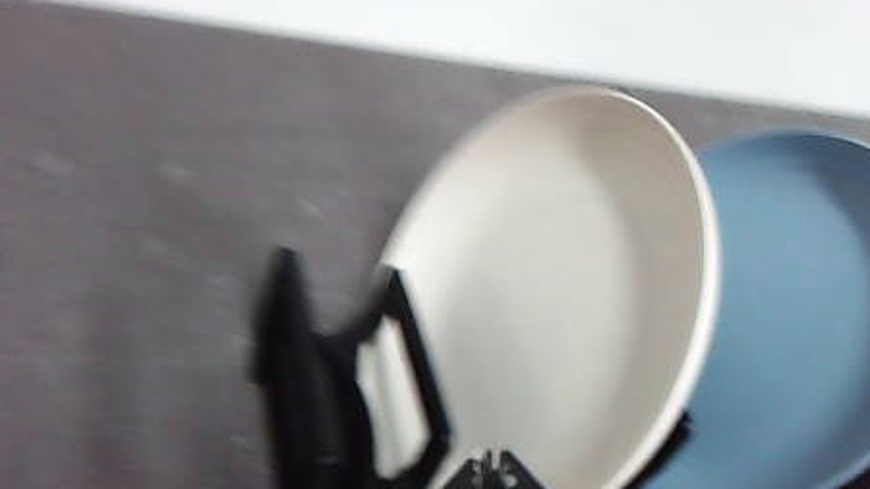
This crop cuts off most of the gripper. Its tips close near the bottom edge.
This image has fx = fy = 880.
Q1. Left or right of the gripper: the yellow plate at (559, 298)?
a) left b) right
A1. b

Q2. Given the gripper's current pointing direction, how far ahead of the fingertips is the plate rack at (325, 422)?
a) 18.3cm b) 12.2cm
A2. a

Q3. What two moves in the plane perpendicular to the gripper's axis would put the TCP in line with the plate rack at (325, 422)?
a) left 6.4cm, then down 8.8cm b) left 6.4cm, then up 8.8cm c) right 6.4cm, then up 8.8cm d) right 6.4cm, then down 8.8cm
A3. a

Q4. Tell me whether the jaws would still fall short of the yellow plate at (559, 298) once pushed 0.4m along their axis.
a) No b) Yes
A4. a

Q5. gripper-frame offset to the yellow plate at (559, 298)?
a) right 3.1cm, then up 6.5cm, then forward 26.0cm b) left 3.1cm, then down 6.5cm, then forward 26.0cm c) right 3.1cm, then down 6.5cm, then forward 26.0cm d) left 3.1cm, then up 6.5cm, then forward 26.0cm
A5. c

